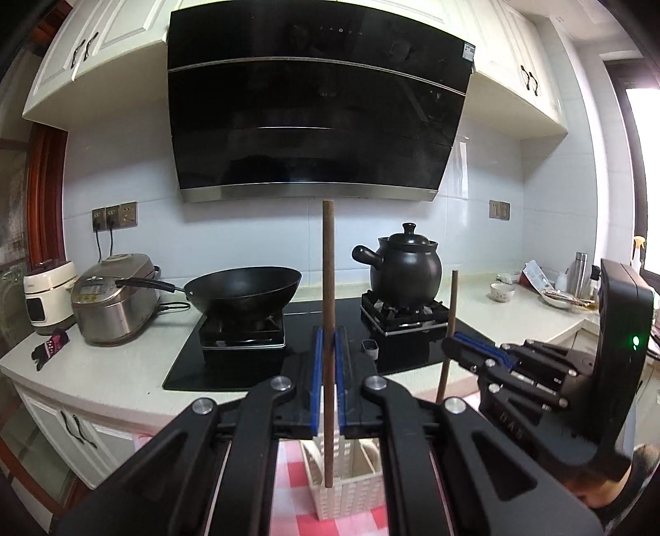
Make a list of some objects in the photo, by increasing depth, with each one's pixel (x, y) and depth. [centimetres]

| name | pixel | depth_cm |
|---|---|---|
| black gas stove | [215, 356] | 52.1 |
| black range hood | [272, 98] | 55.5 |
| black ceramic pot | [406, 271] | 63.0 |
| black wok | [249, 294] | 73.5 |
| white bowl | [499, 292] | 82.6 |

